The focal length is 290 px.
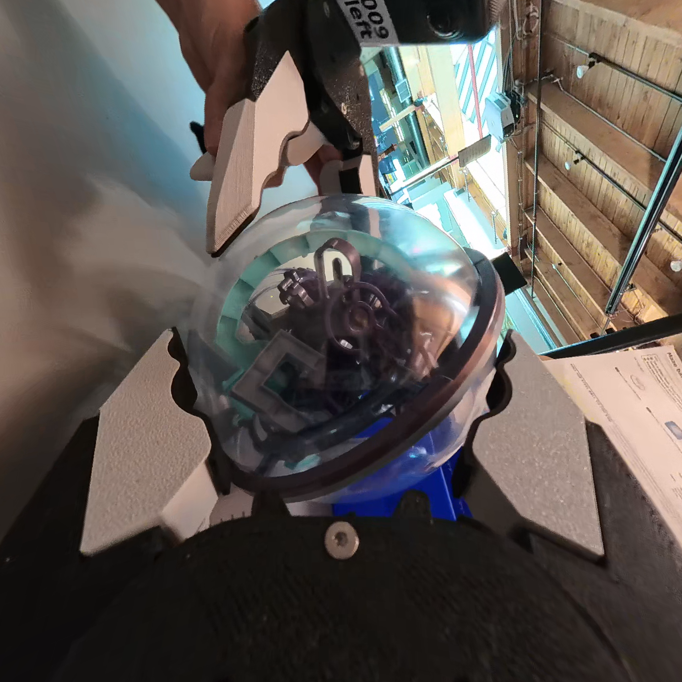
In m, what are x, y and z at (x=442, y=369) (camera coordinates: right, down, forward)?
(0.034, 0.010, 0.096)

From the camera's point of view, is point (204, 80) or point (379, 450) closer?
point (379, 450)

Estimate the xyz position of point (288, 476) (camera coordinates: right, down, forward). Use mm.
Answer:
(-18, 45, 96)

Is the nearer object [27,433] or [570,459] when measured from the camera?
[570,459]

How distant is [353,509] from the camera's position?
0.237 metres

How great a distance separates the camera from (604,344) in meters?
0.749

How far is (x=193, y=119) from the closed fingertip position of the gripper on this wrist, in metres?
0.272

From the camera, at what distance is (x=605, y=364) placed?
1.611ft

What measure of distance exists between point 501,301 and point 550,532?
7.4 centimetres

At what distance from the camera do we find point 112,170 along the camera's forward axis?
0.174m

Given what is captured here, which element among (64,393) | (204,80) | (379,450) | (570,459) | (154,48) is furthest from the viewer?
(154,48)

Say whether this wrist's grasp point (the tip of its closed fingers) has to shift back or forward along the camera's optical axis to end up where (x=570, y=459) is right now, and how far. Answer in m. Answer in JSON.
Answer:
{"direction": "back", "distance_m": 0.085}

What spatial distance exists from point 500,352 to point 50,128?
0.248m

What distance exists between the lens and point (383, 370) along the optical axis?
10.0 centimetres

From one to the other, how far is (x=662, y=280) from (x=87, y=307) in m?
5.520

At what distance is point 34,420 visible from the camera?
0.106m

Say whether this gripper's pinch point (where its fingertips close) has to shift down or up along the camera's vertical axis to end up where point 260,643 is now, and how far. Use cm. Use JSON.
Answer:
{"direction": "down", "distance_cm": 5.6}

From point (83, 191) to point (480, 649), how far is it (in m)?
0.229

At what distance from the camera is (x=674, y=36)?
224.1cm

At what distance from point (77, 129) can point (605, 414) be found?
0.662 m

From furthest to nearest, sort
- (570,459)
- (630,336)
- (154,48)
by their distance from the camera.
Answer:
(630,336), (154,48), (570,459)

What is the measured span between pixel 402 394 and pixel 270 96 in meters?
0.141

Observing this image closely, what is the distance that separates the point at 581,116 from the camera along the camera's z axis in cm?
383.0

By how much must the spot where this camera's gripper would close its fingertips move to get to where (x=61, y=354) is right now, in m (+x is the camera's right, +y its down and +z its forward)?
(-0.117, 0.020, -0.033)

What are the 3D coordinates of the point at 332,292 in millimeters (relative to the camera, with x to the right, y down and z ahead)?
(-3, -19, 110)

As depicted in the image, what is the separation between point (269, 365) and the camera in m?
0.106

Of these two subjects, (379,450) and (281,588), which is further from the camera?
(379,450)
